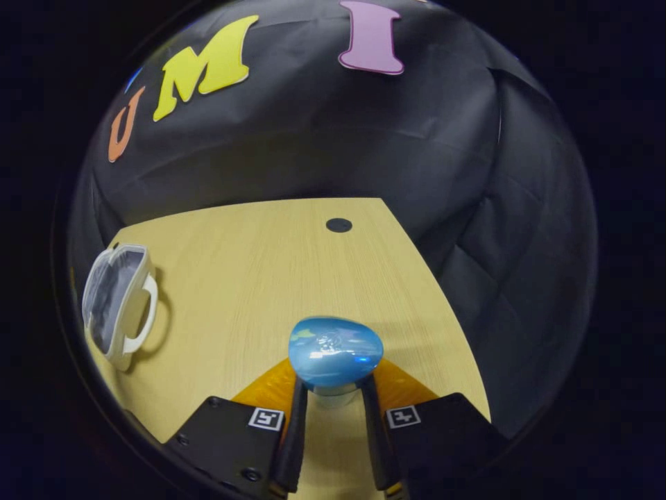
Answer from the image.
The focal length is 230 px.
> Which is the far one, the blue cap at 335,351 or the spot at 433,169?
The spot at 433,169
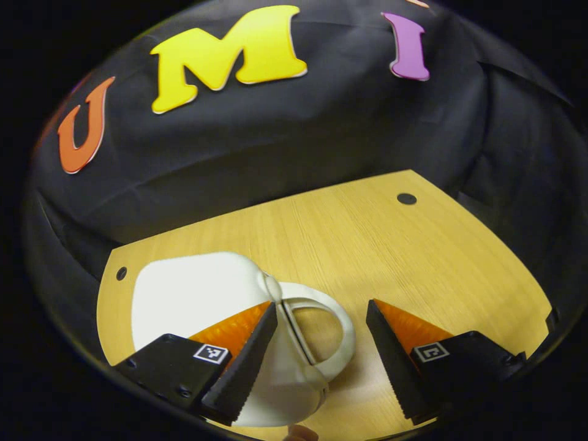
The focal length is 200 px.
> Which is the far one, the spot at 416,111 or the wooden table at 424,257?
The spot at 416,111
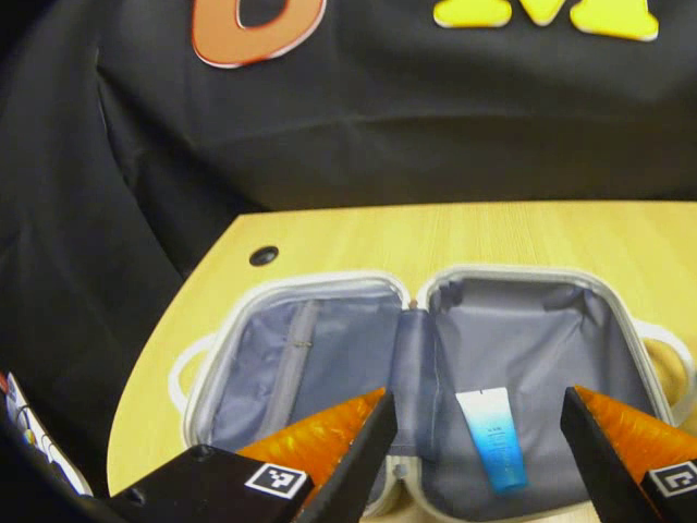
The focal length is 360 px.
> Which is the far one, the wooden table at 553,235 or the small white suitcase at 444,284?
The wooden table
